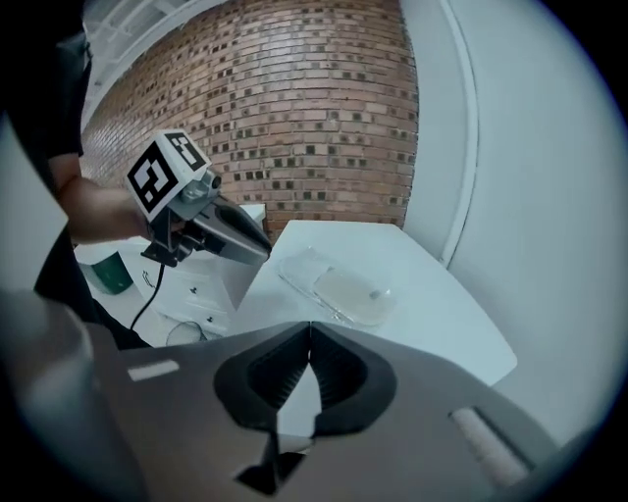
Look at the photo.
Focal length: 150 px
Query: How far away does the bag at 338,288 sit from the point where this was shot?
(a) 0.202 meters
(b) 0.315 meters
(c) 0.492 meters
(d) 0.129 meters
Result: (b)
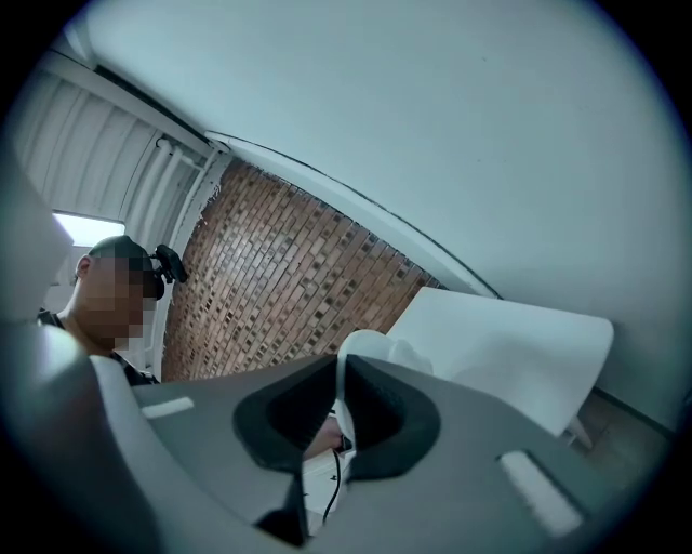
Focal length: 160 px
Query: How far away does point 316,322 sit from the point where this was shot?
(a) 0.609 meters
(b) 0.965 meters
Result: (b)
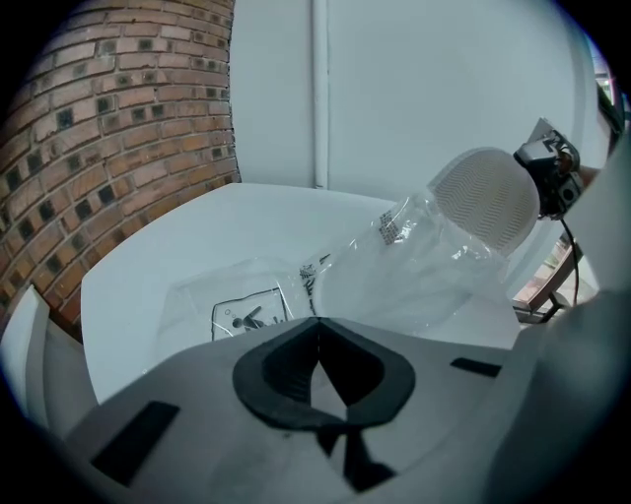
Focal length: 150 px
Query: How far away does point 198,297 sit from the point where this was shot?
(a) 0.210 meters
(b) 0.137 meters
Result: (b)
